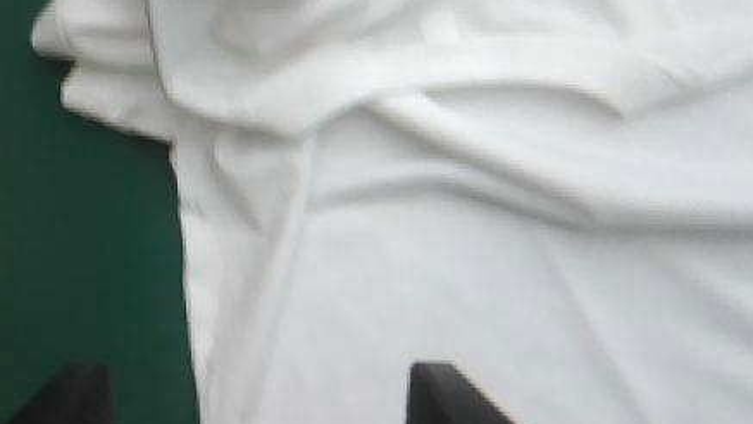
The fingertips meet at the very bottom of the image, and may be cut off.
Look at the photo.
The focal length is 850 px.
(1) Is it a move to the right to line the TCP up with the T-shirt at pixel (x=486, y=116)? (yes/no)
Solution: yes
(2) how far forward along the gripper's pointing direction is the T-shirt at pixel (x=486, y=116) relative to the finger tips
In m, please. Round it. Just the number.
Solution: 0.23
